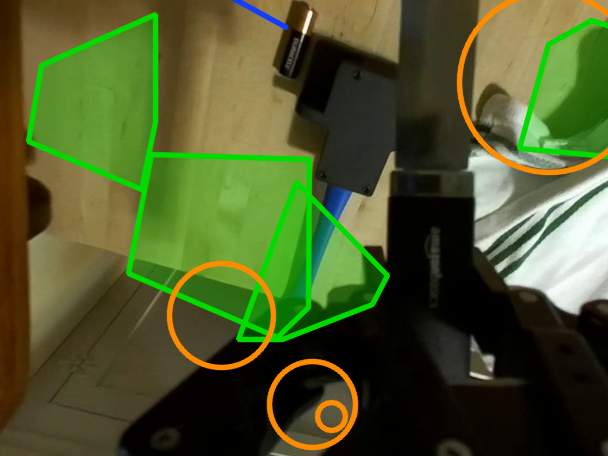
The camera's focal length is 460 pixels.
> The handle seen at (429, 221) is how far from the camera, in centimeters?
14.7 centimeters
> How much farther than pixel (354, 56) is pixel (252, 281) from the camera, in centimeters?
11.6 centimeters
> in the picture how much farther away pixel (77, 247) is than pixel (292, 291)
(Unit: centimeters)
35.3 centimeters
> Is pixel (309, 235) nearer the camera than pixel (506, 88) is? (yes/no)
no
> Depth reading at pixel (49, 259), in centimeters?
67.5 centimeters
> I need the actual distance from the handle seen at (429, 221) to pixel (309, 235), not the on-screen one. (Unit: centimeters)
26.5 centimeters
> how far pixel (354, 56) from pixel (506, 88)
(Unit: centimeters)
11.6 centimeters
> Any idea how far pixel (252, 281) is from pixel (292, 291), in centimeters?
6.0 centimeters
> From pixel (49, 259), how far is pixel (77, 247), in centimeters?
7.2 centimeters
